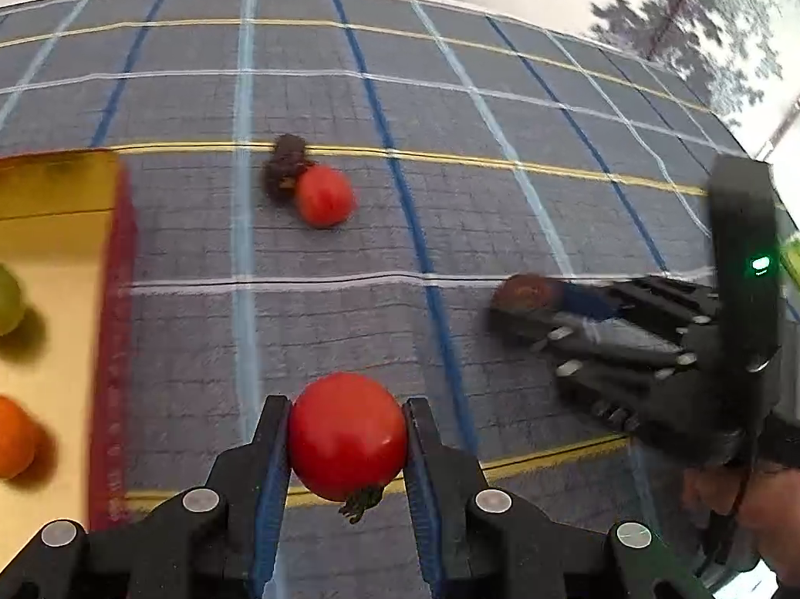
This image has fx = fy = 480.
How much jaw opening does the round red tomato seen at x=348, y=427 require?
1.1 in
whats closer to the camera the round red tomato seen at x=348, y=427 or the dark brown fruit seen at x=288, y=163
the round red tomato
